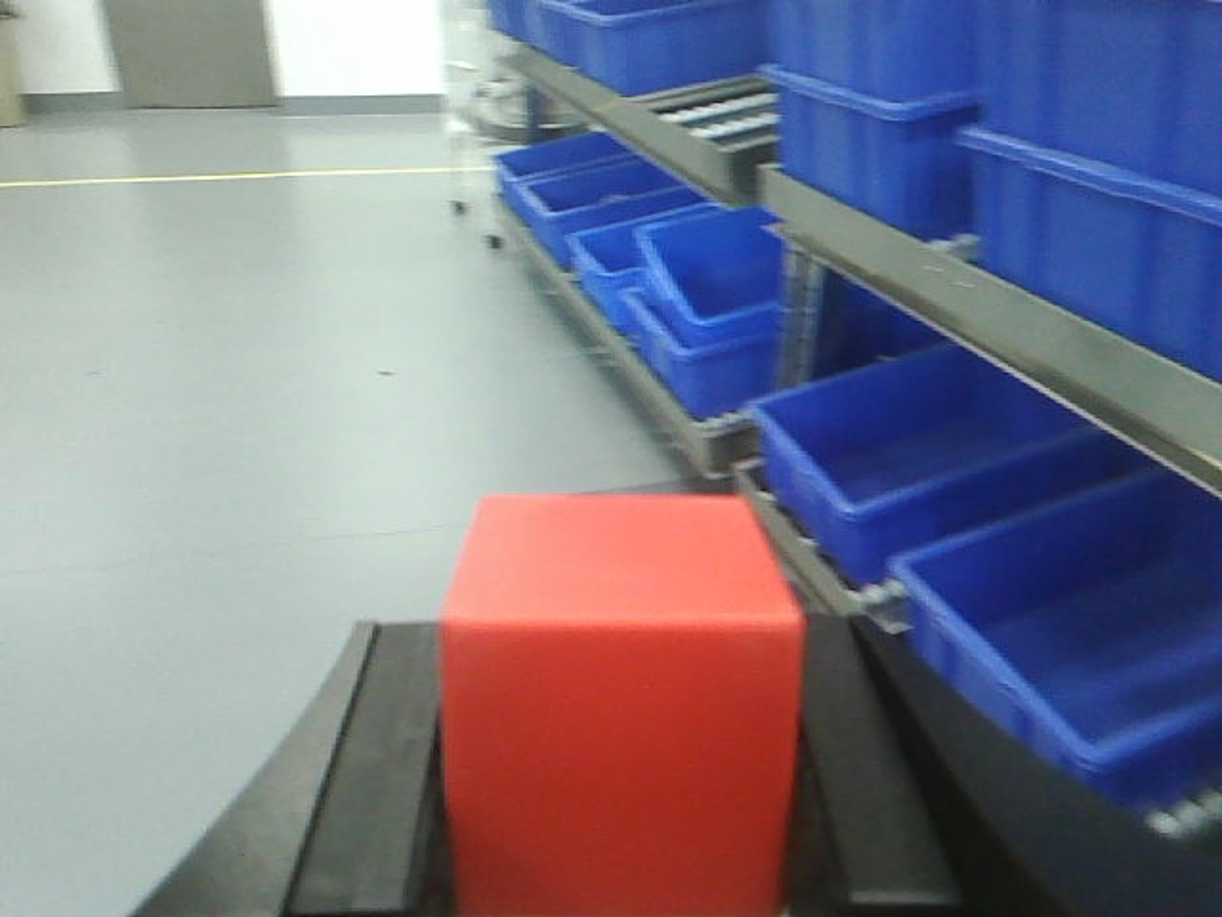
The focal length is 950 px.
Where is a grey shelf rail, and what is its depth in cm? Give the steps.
Pixel: (1131, 390)
Edges: (979, 354), (1018, 288)
Size in the image = sqrt((1018 - 979)**2 + (354 - 288)**2) = 77 px
Physical size ~ 7.3 cm
Depth = focal length * physical size / size in the image = 950 * 7.3 / 77 = 90.1 cm
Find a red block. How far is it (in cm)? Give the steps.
Pixel: (621, 631)
Edges: (443, 706), (797, 706)
Size in the image = 797 - 443 = 354 px
Physical size ~ 3.2 cm
Depth = focal length * physical size / size in the image = 950 * 3.2 / 354 = 8.6 cm
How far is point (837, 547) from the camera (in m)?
1.372
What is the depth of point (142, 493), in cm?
194.2
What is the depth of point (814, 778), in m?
0.086
